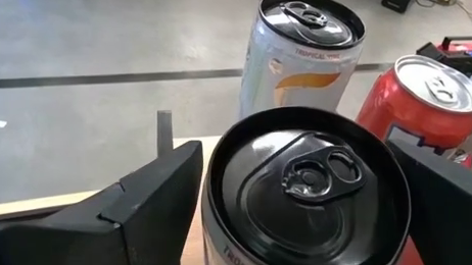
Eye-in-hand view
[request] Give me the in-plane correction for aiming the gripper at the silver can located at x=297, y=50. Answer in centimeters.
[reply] In the wrist camera view, aligning the jaws with the silver can located at x=297, y=50 takes a move of 0.3 centimeters right and 2.5 centimeters up.
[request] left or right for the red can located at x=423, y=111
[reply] To line up with the red can located at x=423, y=111, the gripper must shift right.
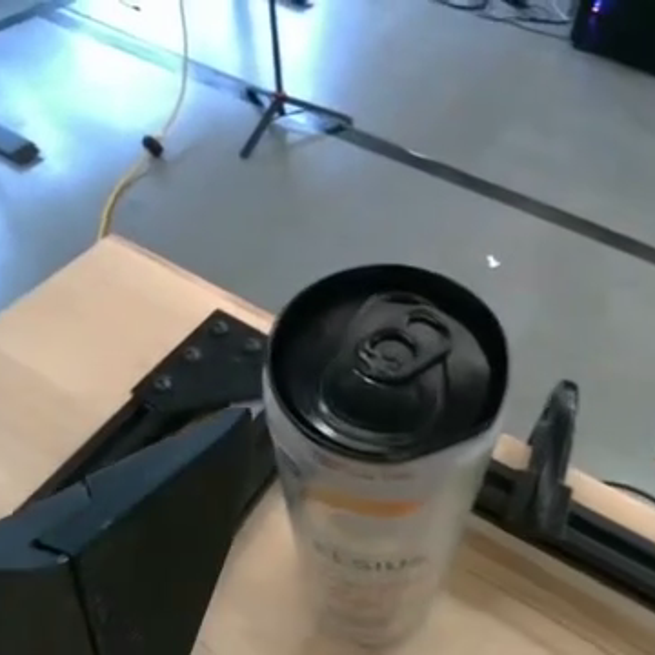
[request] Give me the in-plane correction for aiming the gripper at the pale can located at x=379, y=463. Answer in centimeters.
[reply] In the wrist camera view, aligning the jaws with the pale can located at x=379, y=463 takes a move of 1.6 centimeters left and 0.8 centimeters down.
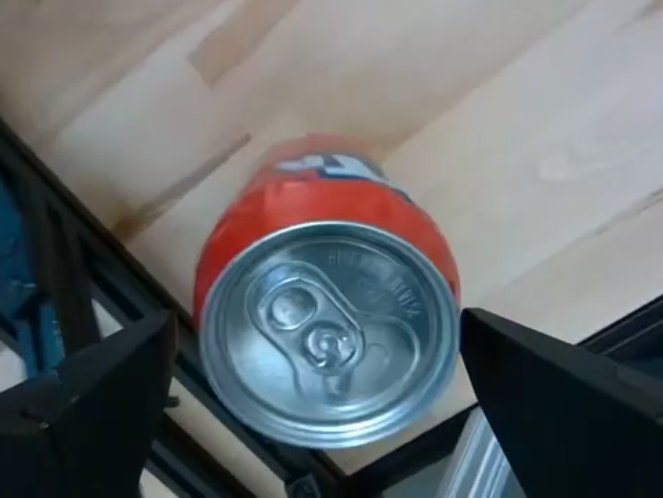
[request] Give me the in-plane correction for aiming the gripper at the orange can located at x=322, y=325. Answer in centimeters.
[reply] In the wrist camera view, aligning the jaws with the orange can located at x=322, y=325 takes a move of 0.2 centimeters left and 1.1 centimeters up.
